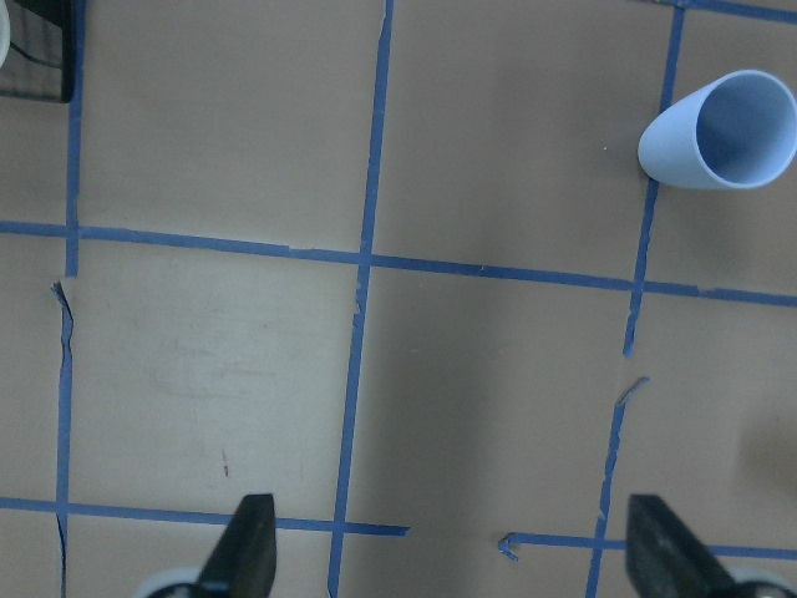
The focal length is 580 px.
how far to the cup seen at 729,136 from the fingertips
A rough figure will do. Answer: Approximately 17 inches
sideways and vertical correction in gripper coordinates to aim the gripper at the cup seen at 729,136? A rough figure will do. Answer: Right 10 inches / up 6 inches
